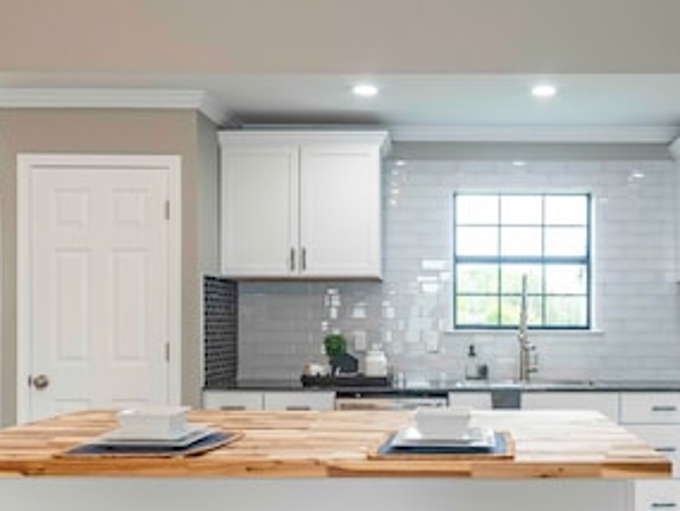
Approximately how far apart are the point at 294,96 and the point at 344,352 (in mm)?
1465

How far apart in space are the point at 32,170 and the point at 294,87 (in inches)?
57.4

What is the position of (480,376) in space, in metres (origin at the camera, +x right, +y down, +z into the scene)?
(0.86, 0.73, 5.04)

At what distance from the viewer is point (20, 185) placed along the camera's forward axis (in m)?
4.70

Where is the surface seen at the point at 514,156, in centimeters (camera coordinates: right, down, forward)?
(108, -61, 520)

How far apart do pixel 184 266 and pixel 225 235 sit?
44cm

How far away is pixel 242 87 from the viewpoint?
4.42m

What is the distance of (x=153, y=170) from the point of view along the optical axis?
4.64m

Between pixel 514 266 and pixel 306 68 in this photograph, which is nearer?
pixel 306 68

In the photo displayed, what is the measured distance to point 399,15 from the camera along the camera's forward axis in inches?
160

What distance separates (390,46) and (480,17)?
17.5 inches

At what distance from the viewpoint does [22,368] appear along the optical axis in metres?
4.64

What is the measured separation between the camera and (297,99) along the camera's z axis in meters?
4.59

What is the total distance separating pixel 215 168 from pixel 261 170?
25 centimetres

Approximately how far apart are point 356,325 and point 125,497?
2946 mm

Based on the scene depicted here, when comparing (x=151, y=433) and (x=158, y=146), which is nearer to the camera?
(x=151, y=433)

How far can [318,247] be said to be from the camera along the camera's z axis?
487 cm

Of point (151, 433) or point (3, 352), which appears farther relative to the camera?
point (3, 352)

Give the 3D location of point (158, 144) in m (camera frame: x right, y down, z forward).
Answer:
(-0.92, -0.56, 4.63)

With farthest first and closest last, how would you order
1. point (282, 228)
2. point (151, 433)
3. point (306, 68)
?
point (282, 228), point (306, 68), point (151, 433)

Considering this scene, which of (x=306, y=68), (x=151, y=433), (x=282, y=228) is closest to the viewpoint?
(x=151, y=433)

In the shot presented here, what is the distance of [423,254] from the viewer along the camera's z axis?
5223mm

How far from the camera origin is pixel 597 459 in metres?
1.94
